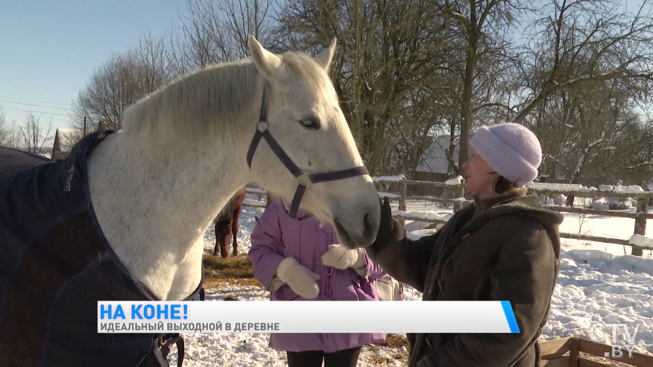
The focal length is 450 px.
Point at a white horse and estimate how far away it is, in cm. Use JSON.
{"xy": [213, 162], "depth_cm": 132.6}
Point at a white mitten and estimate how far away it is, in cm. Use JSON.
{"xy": [298, 278], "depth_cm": 163.6}
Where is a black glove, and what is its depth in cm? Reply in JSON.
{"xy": [387, 227], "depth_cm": 149.1}
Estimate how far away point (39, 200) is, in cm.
126.0
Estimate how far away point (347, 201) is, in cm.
131.7
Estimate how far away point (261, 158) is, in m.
1.350
